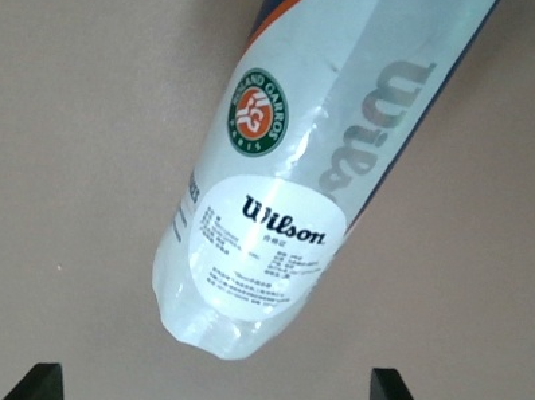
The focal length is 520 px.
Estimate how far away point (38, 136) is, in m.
0.270
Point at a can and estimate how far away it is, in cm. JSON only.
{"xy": [339, 141], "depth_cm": 17.5}
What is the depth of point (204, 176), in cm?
20.6
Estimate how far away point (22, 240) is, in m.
0.307
